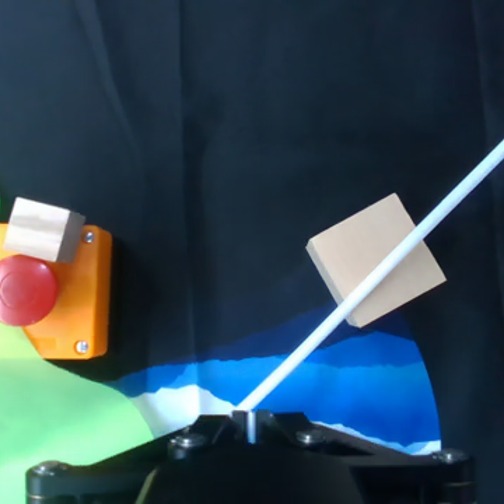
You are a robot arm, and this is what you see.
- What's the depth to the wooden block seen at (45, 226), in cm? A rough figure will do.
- Approximately 34 cm
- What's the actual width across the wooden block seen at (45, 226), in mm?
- Approximately 38 mm
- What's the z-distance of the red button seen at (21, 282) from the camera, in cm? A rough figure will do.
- Approximately 35 cm
